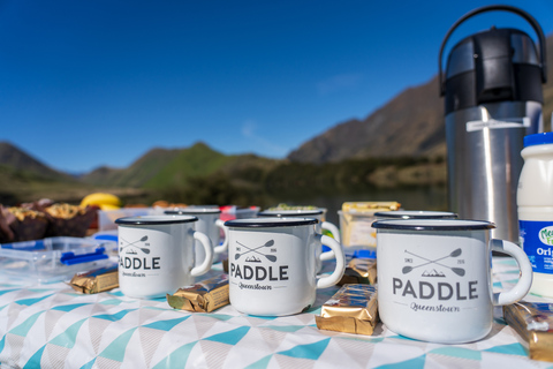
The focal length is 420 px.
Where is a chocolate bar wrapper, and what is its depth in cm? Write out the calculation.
Location: (350, 310)
Edge pixels: (317, 324), (376, 300)
Size in the image = sqrt((376 - 317)**2 + (324 - 300)**2) = 64 px
Physical size ~ 5.1 cm
Distance from the camera = focal length * physical size / size in the image = 420 * 5.1 / 64 = 33.5 cm
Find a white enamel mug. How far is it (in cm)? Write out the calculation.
Location: (441, 278)
Edge pixels: (378, 269), (528, 290)
Size in the image = sqrt((528 - 378)**2 + (290 - 269)**2) = 151 px
Physical size ~ 11.3 cm
Distance from the camera = focal length * physical size / size in the image = 420 * 11.3 / 151 = 31.4 cm
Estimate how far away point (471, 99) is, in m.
0.588
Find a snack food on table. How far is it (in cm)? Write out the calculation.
Location: (202, 295)
Edge pixels: (169, 303), (227, 288)
Size in the image = sqrt((227 - 169)**2 + (303 - 288)**2) = 60 px
Physical size ~ 5.5 cm
Distance from the camera = focal length * physical size / size in the image = 420 * 5.5 / 60 = 38.5 cm
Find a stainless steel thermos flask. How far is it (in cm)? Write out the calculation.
Location: (490, 117)
Edge pixels: (492, 234), (499, 6)
Size in the image = sqrt((499 - 492)**2 + (234 - 6)**2) = 228 px
Physical size ~ 31.4 cm
Distance from the camera = focal length * physical size / size in the image = 420 * 31.4 / 228 = 57.8 cm
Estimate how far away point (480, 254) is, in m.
0.318
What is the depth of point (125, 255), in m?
0.430
